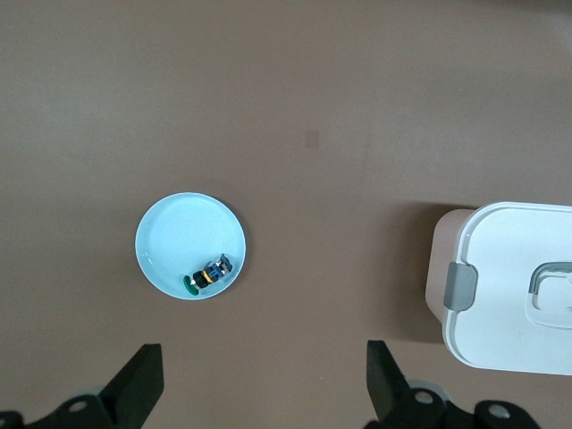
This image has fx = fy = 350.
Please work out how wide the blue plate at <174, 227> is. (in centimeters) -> The blue plate at <174, 227>: about 18.7 centimeters.
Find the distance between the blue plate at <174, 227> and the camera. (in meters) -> I'd say 0.591 meters.
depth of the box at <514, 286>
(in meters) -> Its depth is about 0.455 meters.
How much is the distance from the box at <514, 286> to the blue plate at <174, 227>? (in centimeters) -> It comes to 51.8 centimeters.
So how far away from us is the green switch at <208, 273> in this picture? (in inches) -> About 22.4 inches from the camera.
